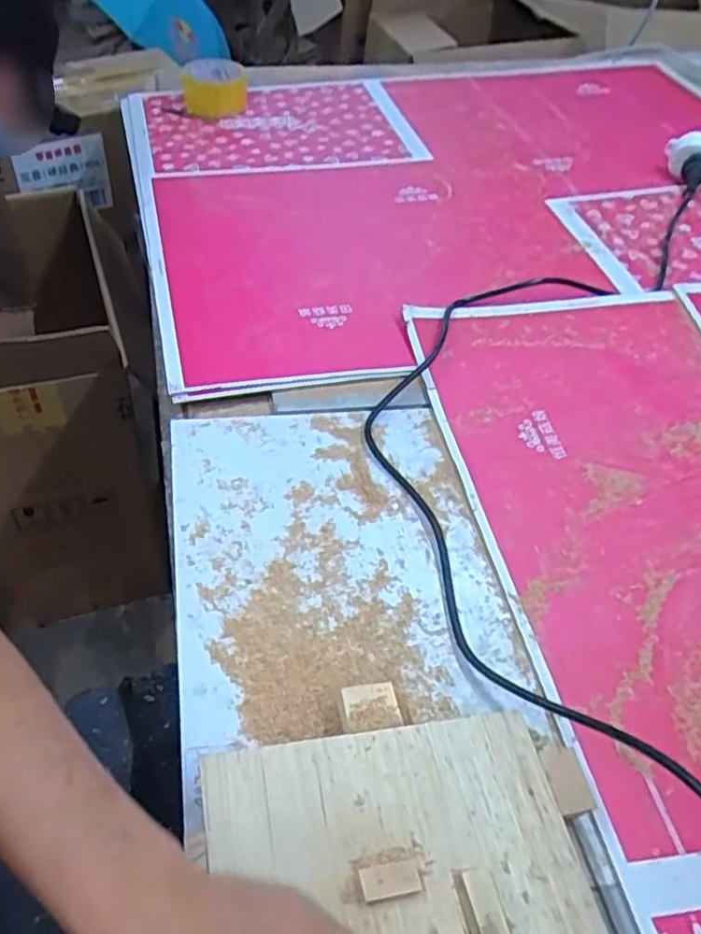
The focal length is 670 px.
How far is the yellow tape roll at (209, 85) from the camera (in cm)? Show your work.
Edges: (181, 89), (246, 89)
Actual size ≈ 10.1 cm
Size in the image = 246 - 181 = 65 px
Depth = focal length · actual size / size in the image = 670 · 10.1 / 65 = 104.1 cm
